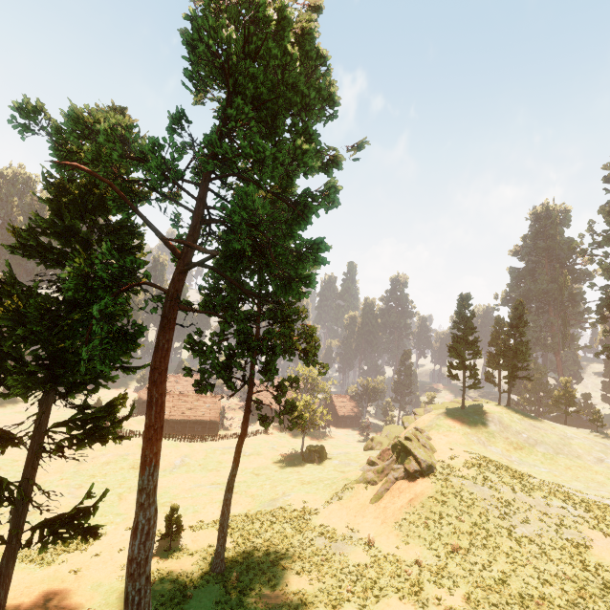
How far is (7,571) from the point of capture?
1717cm

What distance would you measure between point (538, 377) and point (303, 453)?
5631 cm

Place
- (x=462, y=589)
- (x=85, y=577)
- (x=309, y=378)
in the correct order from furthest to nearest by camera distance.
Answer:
1. (x=309, y=378)
2. (x=85, y=577)
3. (x=462, y=589)

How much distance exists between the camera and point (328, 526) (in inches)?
1122

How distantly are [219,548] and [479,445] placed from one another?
95.7 feet

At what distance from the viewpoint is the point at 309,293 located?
1577cm

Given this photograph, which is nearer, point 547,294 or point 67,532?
point 67,532

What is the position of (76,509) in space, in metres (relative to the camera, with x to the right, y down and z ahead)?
(-13.46, 12.05, 18.03)

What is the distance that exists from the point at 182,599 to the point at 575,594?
24072 mm

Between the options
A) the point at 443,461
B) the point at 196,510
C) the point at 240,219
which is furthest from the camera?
the point at 196,510

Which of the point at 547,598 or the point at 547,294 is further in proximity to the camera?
the point at 547,294

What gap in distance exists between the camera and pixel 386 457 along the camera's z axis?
1502 inches

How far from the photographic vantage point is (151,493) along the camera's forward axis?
13110 millimetres

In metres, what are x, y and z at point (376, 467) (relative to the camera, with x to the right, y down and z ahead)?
(8.16, 18.62, 35.12)

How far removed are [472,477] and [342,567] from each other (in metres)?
13.6

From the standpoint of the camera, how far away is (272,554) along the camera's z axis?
25053 mm

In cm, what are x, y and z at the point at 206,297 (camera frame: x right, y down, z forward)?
(-700, -50, 2181)

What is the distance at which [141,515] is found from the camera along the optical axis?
12.7m

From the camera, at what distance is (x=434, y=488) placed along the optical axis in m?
27.0

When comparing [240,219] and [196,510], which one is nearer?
[240,219]

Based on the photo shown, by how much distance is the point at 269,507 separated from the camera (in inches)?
1325

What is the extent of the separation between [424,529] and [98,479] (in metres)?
38.7

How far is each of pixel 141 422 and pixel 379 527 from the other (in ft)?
193
